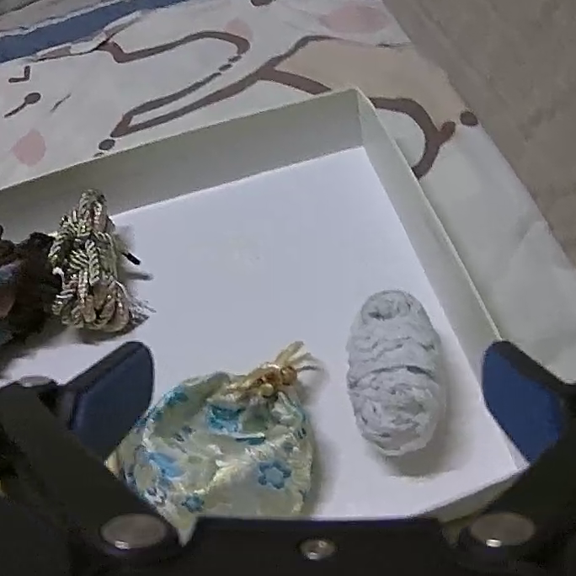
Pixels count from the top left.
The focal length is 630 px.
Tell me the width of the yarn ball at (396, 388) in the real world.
about 4 cm
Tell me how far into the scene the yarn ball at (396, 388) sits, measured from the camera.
about 26 cm
